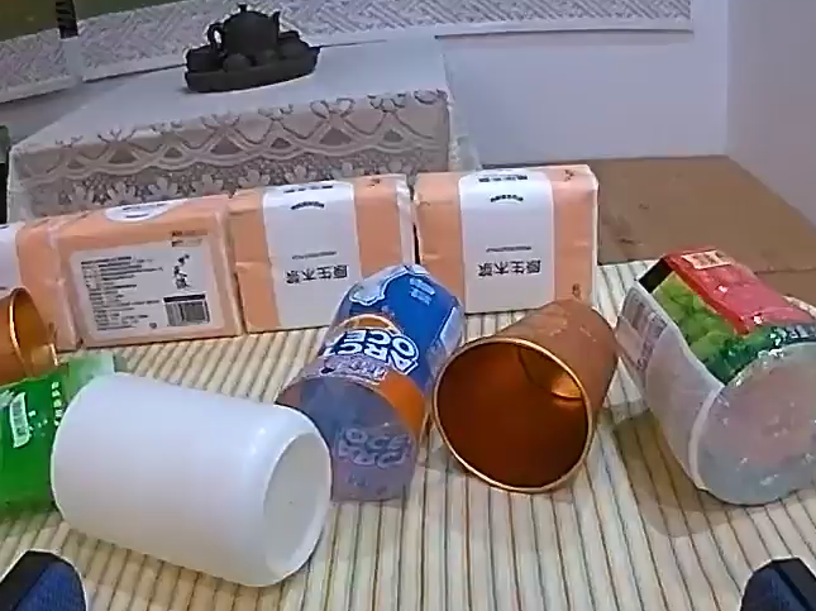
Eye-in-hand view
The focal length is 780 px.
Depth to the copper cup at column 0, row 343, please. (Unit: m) 0.393 m
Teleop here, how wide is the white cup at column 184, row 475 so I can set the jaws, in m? 0.067 m
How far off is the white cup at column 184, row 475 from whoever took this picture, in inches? 10.7 in
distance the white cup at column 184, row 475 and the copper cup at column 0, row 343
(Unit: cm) 19.5 cm
